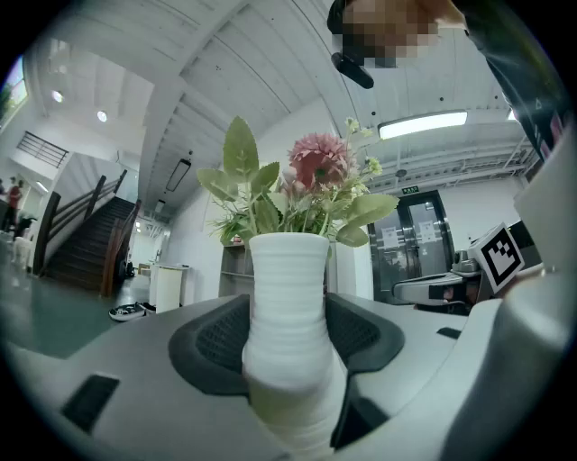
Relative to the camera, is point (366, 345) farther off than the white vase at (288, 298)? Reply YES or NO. NO
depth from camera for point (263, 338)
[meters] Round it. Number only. 0.07
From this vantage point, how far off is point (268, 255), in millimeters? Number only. 80
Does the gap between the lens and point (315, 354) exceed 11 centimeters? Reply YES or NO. NO
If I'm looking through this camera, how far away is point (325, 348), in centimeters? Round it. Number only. 7
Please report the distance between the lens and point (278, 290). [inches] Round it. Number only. 3
